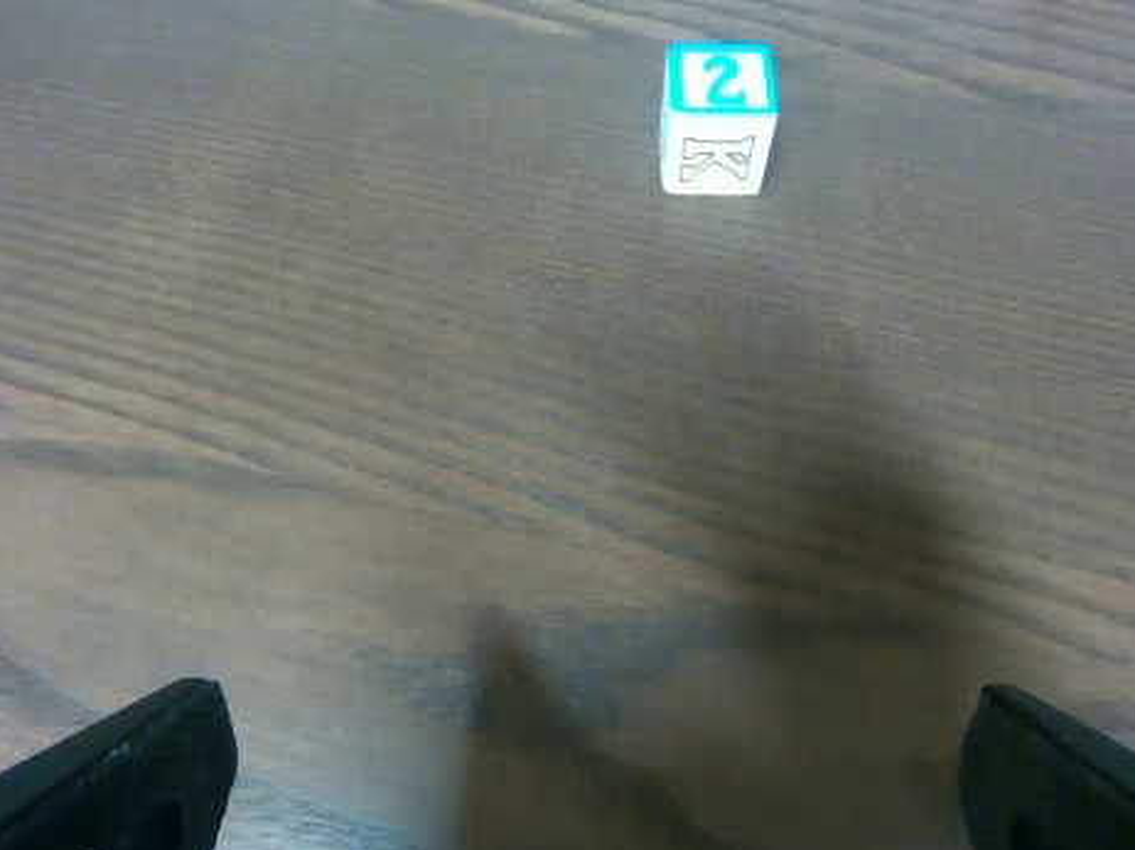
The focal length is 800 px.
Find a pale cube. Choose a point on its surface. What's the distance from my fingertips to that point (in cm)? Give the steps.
Where the fingertips would meet: pixel (583, 726), depth: about 9.5 cm
Pale cube: pixel (718, 87), depth: about 21.6 cm
Forward = object depth - fingertip depth = 21.6 - 9.5 = 12.1 cm
Right of the fingertips: about 3.5 cm
Down from the fingertips: about -13.1 cm
Straight-line distance = sqrt(forward^2 + right^2 + down^2) = sqrt(12.1^2 + 3.5^2 + (-13.1)^2) = 18.2 cm
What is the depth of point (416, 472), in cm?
19.6
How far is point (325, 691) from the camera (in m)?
0.172
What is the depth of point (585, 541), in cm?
18.7
